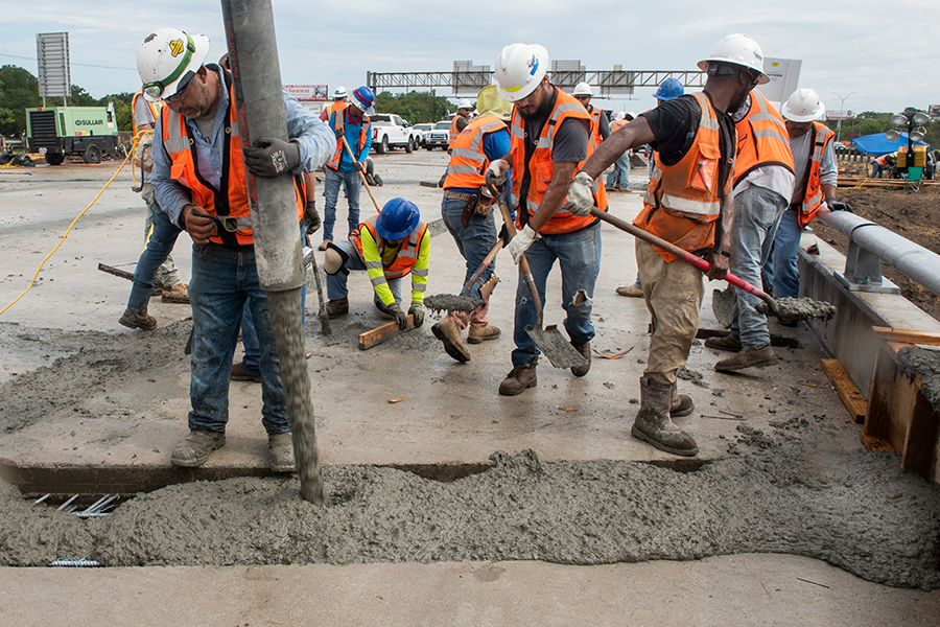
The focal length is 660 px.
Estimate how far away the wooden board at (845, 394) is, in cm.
391.8
